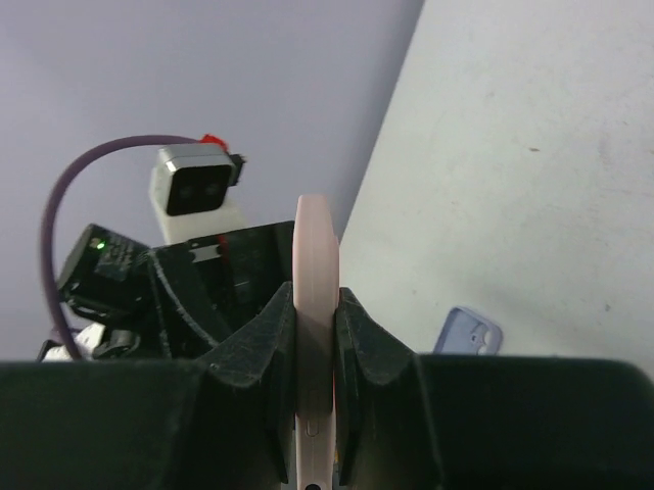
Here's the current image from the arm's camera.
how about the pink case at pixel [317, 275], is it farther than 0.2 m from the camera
No.

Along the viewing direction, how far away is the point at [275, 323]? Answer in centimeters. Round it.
The distance between the lens and the point at [275, 323] is 10 cm.

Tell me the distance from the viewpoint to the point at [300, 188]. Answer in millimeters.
The depth of the point at [300, 188] is 812 mm.

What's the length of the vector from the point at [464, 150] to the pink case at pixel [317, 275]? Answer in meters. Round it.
The point at [464, 150] and the pink case at pixel [317, 275] are 0.48 m apart.

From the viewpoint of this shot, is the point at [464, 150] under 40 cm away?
No.

